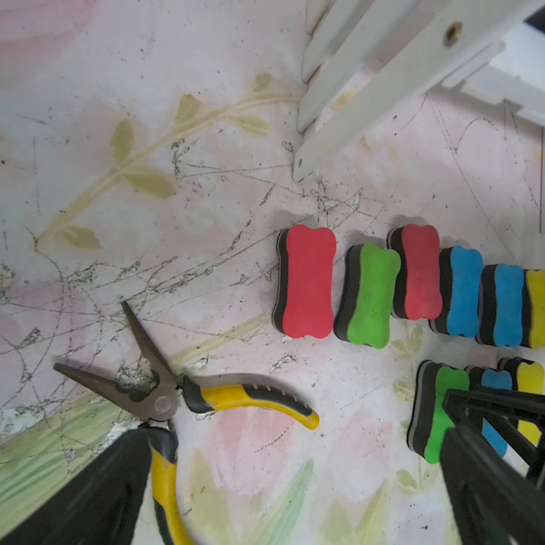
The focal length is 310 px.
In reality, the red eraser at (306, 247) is 36 mm wide.
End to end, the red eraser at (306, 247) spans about 69 mm.
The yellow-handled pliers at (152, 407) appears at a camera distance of 180 mm.
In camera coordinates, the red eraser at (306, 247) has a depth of 211 mm.
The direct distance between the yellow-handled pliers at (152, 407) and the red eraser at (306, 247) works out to 130 mm.
